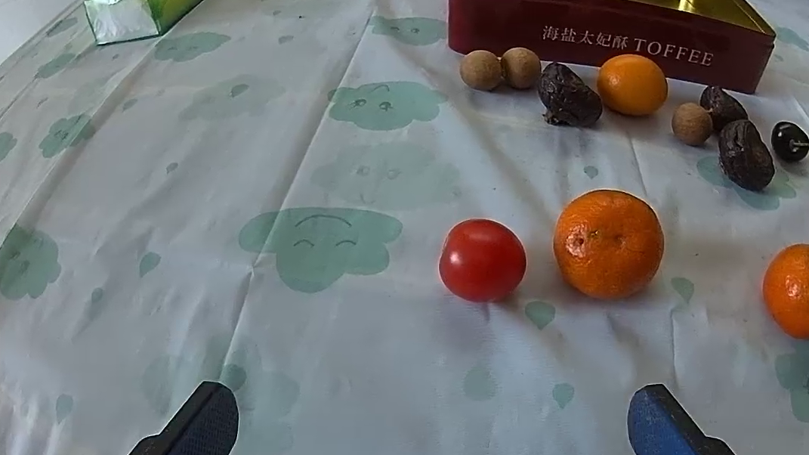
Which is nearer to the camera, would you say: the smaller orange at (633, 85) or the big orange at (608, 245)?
the big orange
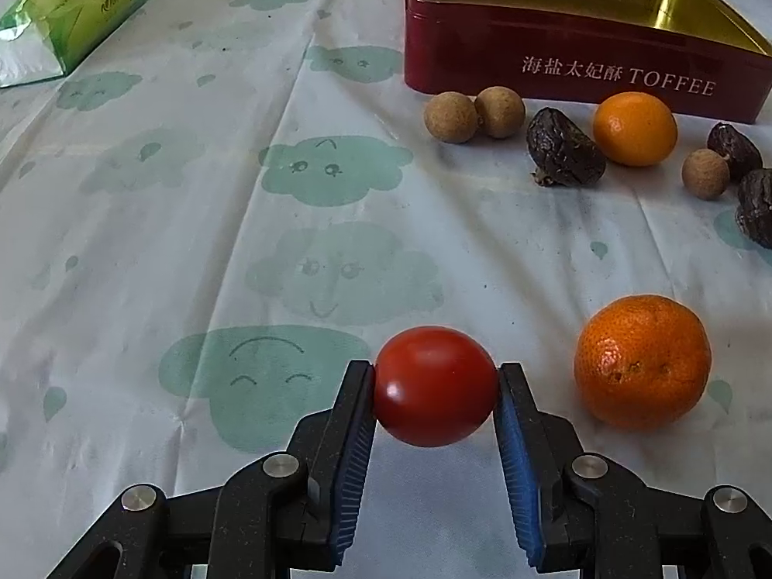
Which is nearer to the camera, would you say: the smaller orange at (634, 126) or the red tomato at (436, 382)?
the red tomato
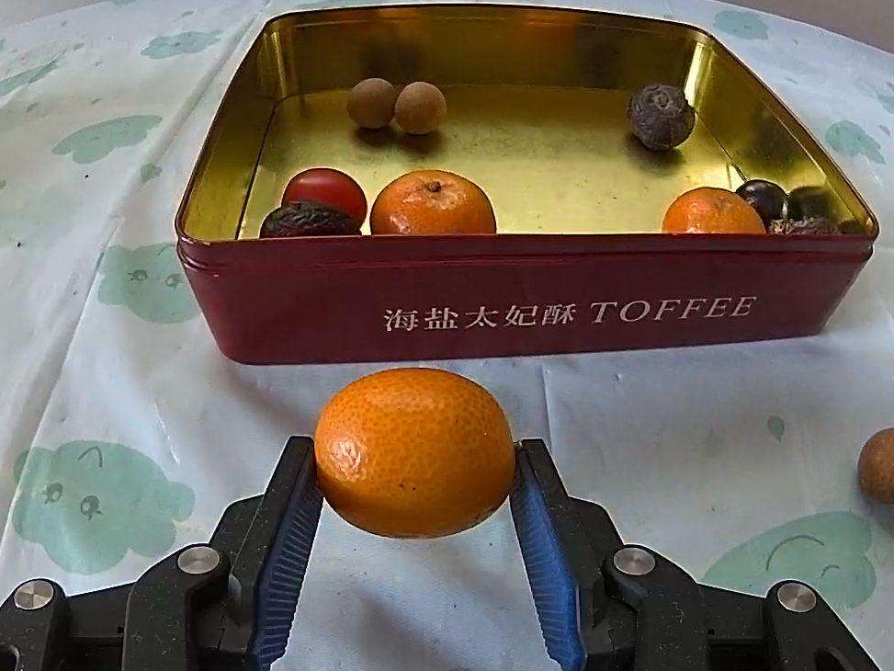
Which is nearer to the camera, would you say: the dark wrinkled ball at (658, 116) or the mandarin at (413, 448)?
the mandarin
